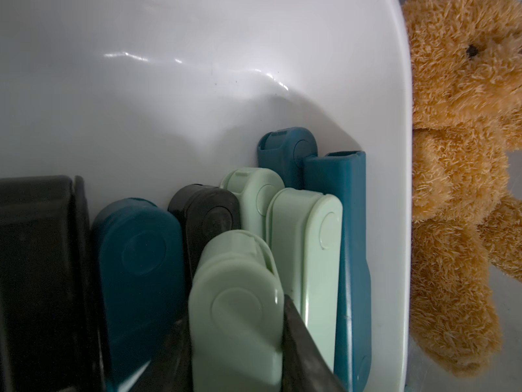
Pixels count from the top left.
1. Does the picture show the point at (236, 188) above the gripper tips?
yes
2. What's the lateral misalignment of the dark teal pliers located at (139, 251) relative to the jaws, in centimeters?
left by 3.5 cm
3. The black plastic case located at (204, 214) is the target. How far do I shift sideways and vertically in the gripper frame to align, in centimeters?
left by 1.5 cm and up by 3.7 cm
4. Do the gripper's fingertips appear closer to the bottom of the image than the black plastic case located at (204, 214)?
yes
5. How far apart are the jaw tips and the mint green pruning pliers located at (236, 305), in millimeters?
roughly 30 mm
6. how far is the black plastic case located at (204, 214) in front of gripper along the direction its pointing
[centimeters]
roughly 1.6 cm
